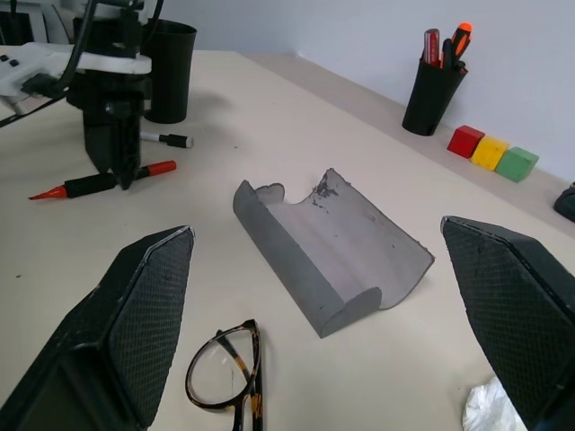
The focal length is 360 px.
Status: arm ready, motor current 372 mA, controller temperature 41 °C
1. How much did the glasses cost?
I can't tell from the photo.
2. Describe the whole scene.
A gripper with two dark, textured fingers is over a light table, with a worn, curved grey piece in the middle and glasses in front of it. Three colored blocks and a black cup of tools stand near the wall, and a crumpled white item lies at the lower right. On the left, another dark mechanical device with cables is near some markers and a black container.
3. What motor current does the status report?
372 mA
4. How far away does the spot at (157, 306) sit from the point where this was shot? [m] Roughly is fine.
Roughly 0.07 meters.
5. Is it the white marker seen at (166, 138) or the spot at (261, 224) that's farther from the camera?
The white marker seen at (166, 138).
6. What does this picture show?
It shows a pale tabletop with a curved grey piece, glasses, markers, colored blocks and dark cups, seen between two black gripper fingers.
